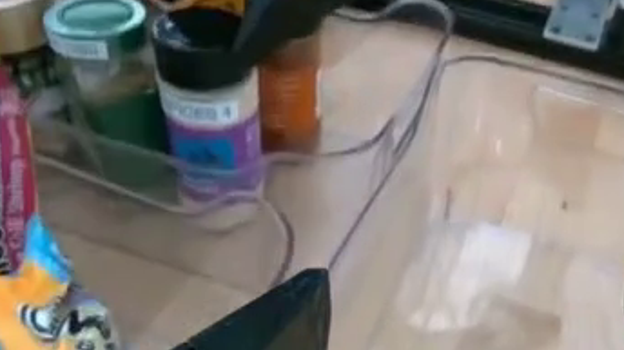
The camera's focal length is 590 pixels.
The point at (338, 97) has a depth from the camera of 45.5cm.
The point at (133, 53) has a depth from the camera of 30.0cm.
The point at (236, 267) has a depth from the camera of 32.9cm.
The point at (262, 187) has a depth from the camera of 36.7cm.
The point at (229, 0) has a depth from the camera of 34.3cm.
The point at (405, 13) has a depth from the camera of 55.1cm.
